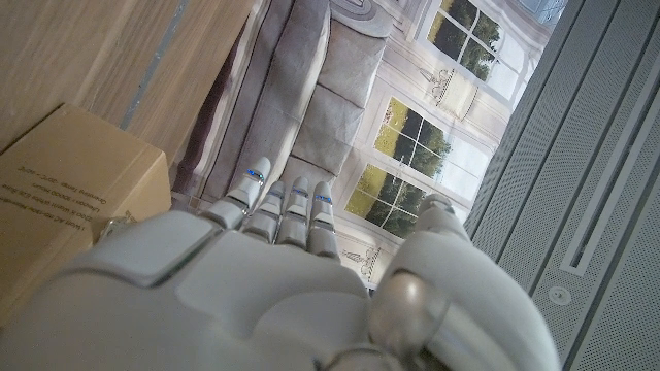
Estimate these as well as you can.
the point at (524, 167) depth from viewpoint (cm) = 140.5
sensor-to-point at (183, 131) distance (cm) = 50.3
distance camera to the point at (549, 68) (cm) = 153.1
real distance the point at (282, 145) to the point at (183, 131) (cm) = 23.0
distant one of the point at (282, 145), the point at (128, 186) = point at (282, 145)
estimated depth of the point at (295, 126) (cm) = 63.0
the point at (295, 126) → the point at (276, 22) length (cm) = 23.5
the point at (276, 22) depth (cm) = 57.2
